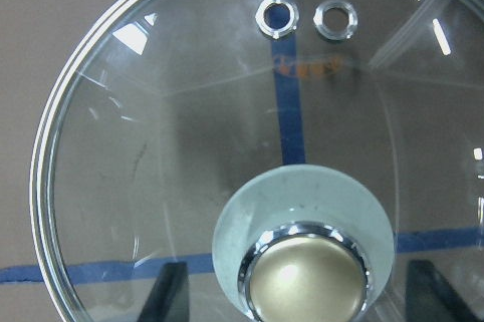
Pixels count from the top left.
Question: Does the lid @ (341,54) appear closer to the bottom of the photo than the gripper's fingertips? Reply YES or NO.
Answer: NO

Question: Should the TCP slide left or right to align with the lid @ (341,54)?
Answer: right

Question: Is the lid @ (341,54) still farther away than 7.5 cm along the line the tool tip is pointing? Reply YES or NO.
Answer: NO

